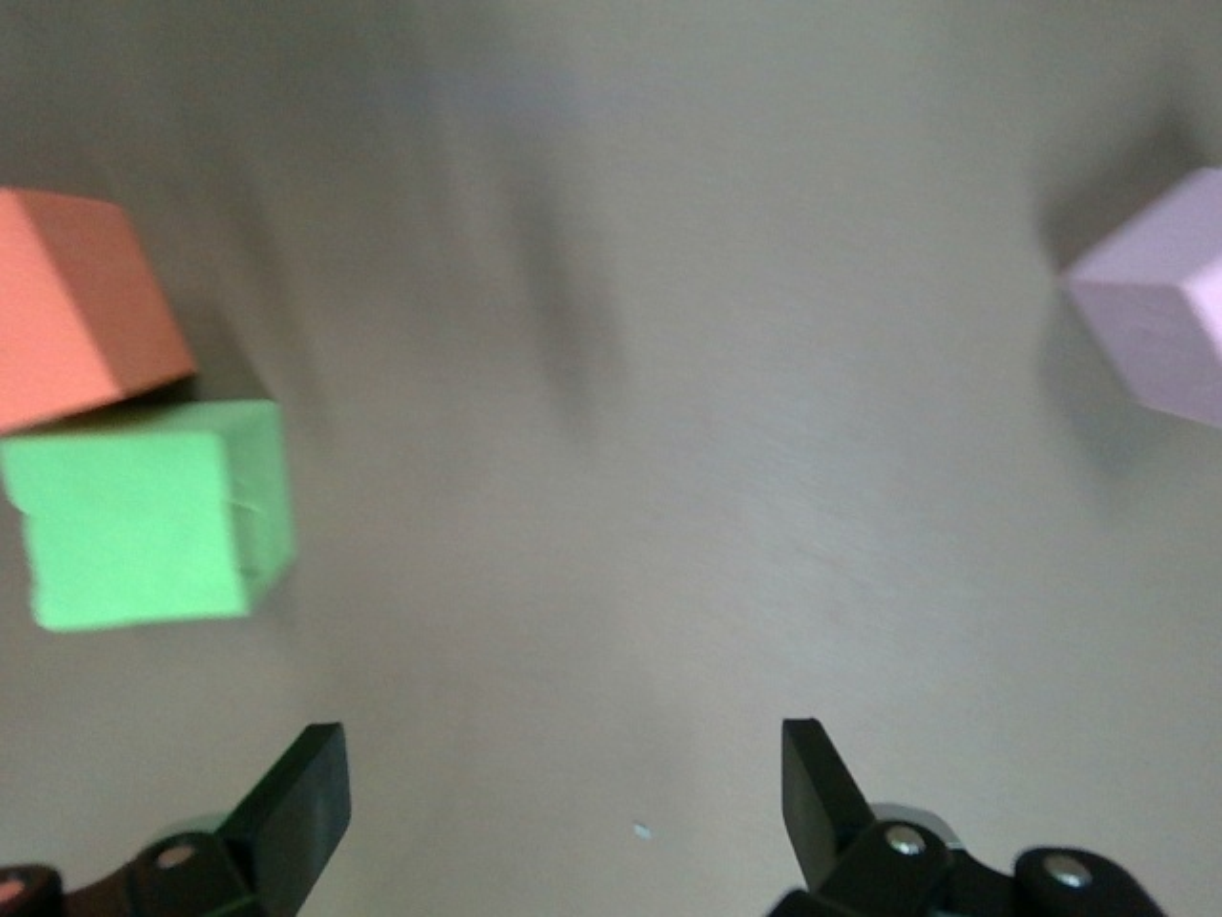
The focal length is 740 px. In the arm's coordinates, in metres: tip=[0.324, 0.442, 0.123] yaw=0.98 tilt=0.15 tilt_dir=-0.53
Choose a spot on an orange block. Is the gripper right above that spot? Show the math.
Orange block: at (86, 304)
Where the gripper would land: (580, 529)
Offset right in the image ≈ -0.134 m
Offset up in the image ≈ 0.091 m
Image right, in the arm's axes = (cos(yaw), sin(yaw)) = (cos(0.98), sin(0.98)) = (0.557, 0.830)
Image up, in the arm's axes = (-sin(yaw), cos(yaw)) = (-0.830, 0.557)
Move = offset right × image right + offset up × image up = -0.134 × (0.557, 0.830) + 0.091 × (-0.830, 0.557) = (-0.150, -0.061) m
New position = tip + move = (0.324, 0.442) + (-0.150, -0.061) = (0.174, 0.381) m
Distance to move = √((-0.150)² + (-0.061)²) = 0.162 m
Lined up (within 0.02 m)? 0.162 ≥ 0.02, so no
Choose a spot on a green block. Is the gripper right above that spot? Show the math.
Green block: at (155, 516)
Where the gripper would land: (580, 529)
Offset right in the image ≈ -0.122 m
Offset up in the image ≈ 0.030 m
Image right, in the arm's axes = (cos(yaw), sin(yaw)) = (cos(0.98), sin(0.98)) = (0.557, 0.830)
Image up, in the arm's axes = (-sin(yaw), cos(yaw)) = (-0.830, 0.557)
Move = offset right × image right + offset up × image up = -0.122 × (0.557, 0.830) + 0.030 × (-0.830, 0.557) = (-0.093, -0.085) m
New position = tip + move = (0.324, 0.442) + (-0.093, -0.085) = (0.231, 0.357) m
Distance to move = √((-0.093)² + (-0.085)²) = 0.126 m
Lined up (within 0.02 m)? 0.126 ≥ 0.02, so no
